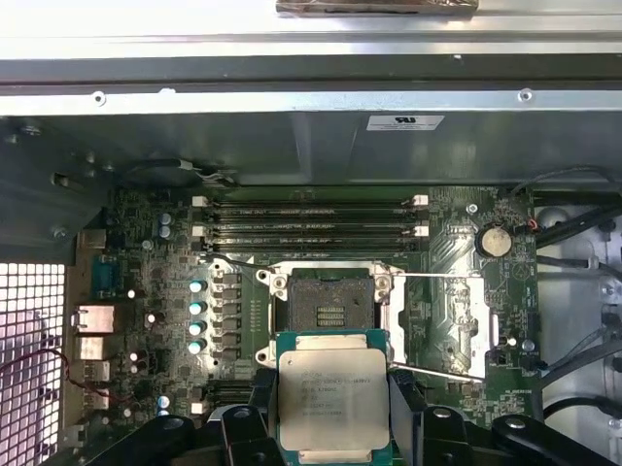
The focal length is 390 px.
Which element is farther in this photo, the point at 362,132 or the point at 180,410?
the point at 180,410

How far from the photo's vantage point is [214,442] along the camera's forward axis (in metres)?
0.10

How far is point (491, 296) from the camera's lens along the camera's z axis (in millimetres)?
264

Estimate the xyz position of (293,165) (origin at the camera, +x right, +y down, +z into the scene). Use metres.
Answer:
(-0.009, -0.042, 0.227)

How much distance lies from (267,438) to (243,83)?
4.14 inches

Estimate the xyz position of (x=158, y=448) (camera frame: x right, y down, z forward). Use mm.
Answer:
(-38, 53, 96)

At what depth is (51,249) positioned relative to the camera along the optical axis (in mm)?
222

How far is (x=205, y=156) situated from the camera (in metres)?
0.22

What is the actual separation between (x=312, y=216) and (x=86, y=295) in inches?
6.26

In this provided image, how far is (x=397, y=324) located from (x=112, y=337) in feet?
0.61

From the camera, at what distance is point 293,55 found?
12.3 cm

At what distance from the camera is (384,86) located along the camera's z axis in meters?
0.12

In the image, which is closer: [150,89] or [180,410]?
[150,89]

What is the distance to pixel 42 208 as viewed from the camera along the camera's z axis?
186mm

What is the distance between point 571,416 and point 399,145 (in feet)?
0.77

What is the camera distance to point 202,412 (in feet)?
0.80

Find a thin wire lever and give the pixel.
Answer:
(234, 261)

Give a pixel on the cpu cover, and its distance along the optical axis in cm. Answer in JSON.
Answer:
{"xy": [441, 325], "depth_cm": 26.3}

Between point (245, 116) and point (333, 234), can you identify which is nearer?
point (245, 116)
